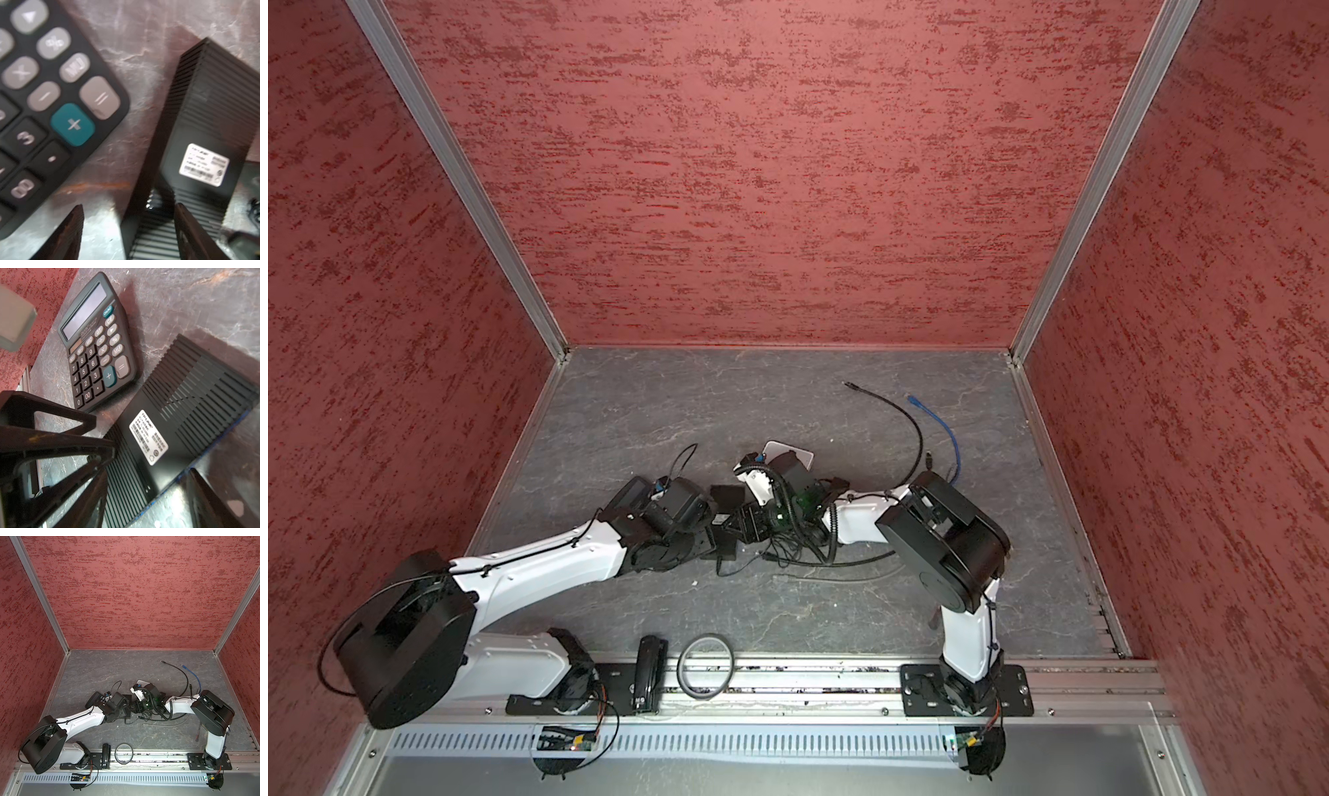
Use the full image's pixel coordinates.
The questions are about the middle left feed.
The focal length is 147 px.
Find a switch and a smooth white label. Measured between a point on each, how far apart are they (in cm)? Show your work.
Switch: at (198, 411), depth ≈ 9.2 cm
Smooth white label: at (148, 436), depth ≈ 11.0 cm
Offset in the image plane ≈ 3.6 cm
Depth offset = 11.0 − 9.2 = 1.8 cm
Total distance = √(offset in the image plane² + depth offset²) = √(3.6² + 1.8²) = 4.0 cm
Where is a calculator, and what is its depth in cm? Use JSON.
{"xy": [97, 342], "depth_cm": 19.0}
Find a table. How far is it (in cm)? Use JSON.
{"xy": [254, 313], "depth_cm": 10.8}
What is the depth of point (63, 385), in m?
0.282
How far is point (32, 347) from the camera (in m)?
0.467
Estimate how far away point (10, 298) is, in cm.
8.3
